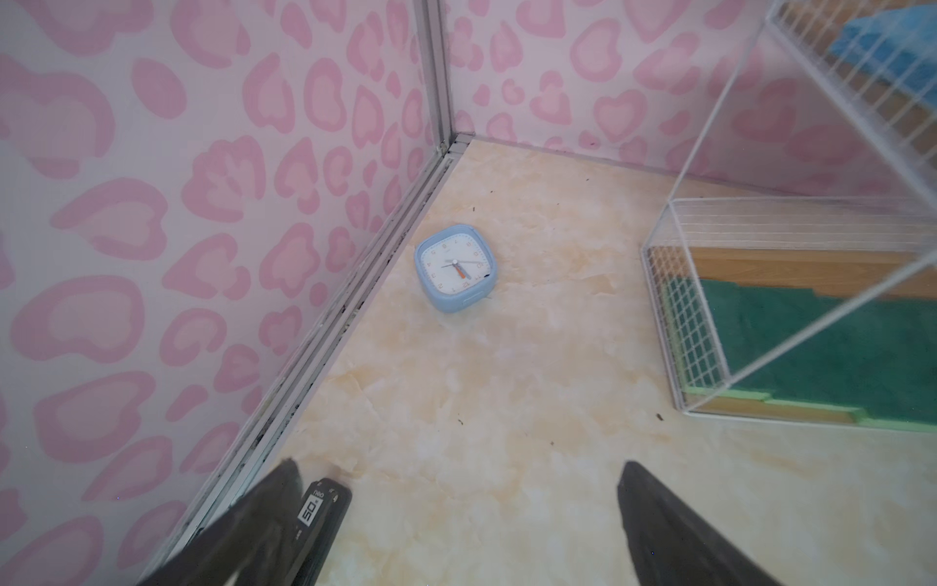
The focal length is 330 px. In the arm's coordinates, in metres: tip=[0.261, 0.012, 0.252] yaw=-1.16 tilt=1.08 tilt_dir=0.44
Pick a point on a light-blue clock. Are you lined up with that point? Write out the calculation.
Light-blue clock: at (457, 267)
Spot straight below the gripper: (477, 518)
Error right in the picture ≈ -0.015 m
Error up in the picture ≈ 0.238 m
Picture right, in the arm's axes = (cos(yaw), sin(yaw)) = (cos(-1.16), sin(-1.16)) = (0.399, -0.917)
Picture up, in the arm's axes = (-sin(yaw), cos(yaw)) = (0.917, 0.399)
Move = error right × picture right + error up × picture up = -0.015 × (0.399, -0.917) + 0.238 × (0.917, 0.399) = (0.212, 0.109) m
Target = tip + move = (0.261, 0.012) + (0.212, 0.109) = (0.473, 0.121) m
Distance to move = √(0.212² + 0.109²) = 0.238 m
Lined up (within 0.02 m)? 0.238 ≥ 0.02, so no
